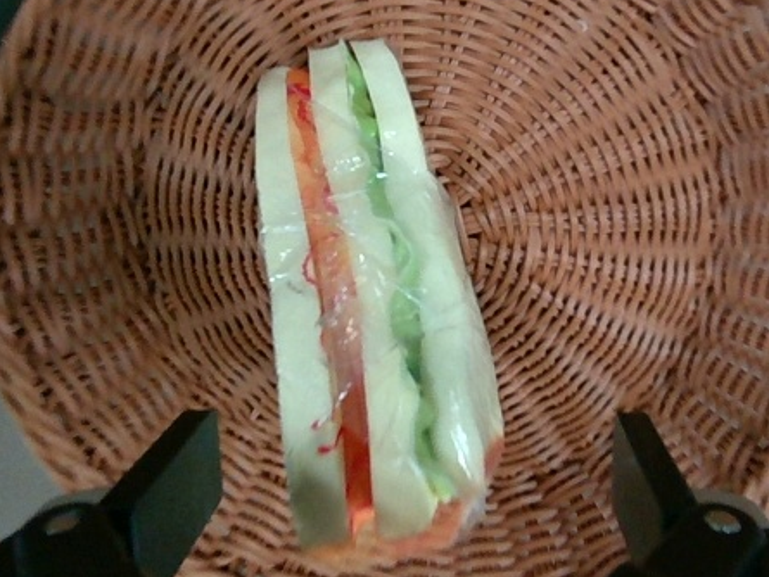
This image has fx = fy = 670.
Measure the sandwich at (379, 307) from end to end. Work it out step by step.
Physical span ≈ 14.5 cm
Opposite edges: (352, 42), (404, 553)
Apparent span = sqrt((404 - 352)^2 + (553 - 42)^2) = 514 px
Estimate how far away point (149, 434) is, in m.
0.244
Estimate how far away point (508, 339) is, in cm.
25.3
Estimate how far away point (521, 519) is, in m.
0.254
